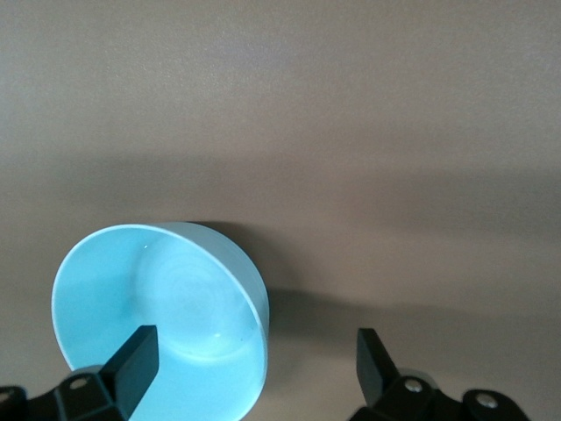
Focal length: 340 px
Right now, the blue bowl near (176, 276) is 2.8 in from the gripper tips.
